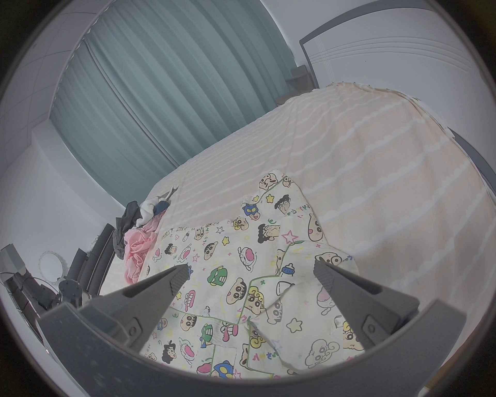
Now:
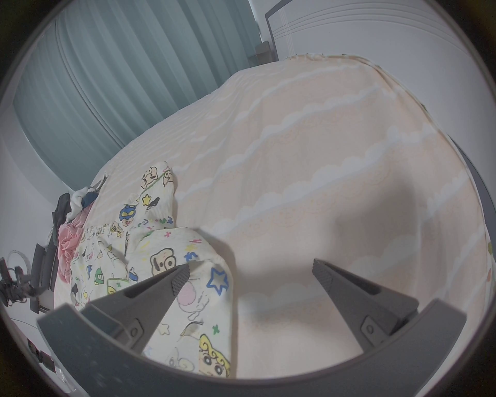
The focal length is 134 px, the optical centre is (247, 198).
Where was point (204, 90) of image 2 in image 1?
[251, 113]
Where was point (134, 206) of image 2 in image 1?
[254, 205]
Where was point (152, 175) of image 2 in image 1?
[271, 180]
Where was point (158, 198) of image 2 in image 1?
[287, 196]
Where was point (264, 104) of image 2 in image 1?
[357, 132]
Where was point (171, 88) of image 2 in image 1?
[222, 112]
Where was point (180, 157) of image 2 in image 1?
[286, 166]
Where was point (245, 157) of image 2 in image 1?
[358, 163]
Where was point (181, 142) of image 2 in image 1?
[274, 157]
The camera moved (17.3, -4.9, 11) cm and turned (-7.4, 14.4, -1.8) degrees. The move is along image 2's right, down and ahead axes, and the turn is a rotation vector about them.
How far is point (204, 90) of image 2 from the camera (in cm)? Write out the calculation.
Match in image 1: (251, 113)
Lens distortion: too large to triangulate
Estimated depth ~ 98.7 cm
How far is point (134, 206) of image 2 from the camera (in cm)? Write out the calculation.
Match in image 1: (254, 205)
Lens distortion: too large to triangulate
Estimated depth ~ 23.4 cm
